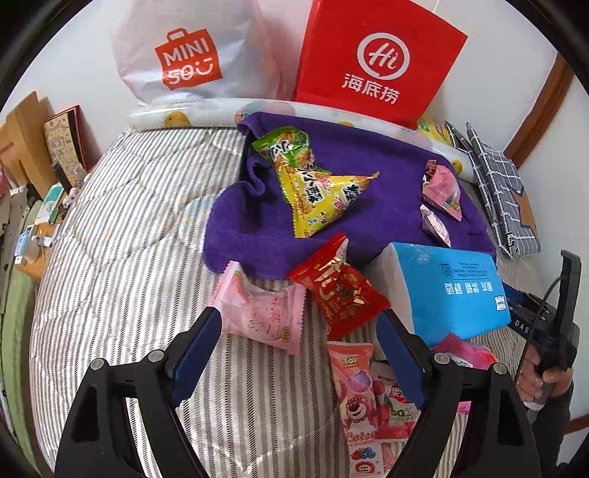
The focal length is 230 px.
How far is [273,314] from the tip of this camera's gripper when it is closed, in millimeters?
28

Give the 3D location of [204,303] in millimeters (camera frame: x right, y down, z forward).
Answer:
(-77, 43, 168)

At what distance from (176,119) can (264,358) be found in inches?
12.64

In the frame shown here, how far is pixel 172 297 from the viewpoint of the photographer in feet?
0.54

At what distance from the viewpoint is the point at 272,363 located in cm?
15.5

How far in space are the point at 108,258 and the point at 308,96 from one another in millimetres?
358

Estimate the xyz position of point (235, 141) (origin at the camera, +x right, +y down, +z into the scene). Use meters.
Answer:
(-0.089, -0.152, 0.279)

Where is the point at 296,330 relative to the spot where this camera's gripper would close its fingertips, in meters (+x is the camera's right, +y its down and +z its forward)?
(-0.002, 0.023, 0.028)

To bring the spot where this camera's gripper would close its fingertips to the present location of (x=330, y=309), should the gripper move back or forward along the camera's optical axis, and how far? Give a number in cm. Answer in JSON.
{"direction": "forward", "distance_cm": 3.3}

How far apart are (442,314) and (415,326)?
0.03 m

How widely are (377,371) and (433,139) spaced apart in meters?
0.40

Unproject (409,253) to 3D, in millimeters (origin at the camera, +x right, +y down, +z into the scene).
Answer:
(85, 2, 161)

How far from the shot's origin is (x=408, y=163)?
32.2 cm

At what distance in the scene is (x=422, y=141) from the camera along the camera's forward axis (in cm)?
31.6

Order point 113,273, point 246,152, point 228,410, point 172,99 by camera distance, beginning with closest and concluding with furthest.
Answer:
point 228,410 → point 113,273 → point 246,152 → point 172,99

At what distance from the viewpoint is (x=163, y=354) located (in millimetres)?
68

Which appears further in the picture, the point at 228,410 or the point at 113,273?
the point at 113,273

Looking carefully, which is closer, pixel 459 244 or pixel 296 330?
pixel 296 330

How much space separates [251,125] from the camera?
9.48 inches

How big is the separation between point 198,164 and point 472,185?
0.54 meters

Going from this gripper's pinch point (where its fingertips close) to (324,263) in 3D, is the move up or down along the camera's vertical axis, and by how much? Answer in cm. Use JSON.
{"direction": "up", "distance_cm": 2.5}

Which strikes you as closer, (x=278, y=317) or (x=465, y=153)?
(x=278, y=317)

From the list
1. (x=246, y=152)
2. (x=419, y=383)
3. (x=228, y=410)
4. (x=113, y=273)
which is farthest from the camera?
(x=246, y=152)

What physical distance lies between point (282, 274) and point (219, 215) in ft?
0.22

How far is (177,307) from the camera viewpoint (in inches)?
6.32

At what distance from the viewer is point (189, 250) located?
0.618ft

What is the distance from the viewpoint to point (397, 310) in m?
0.15
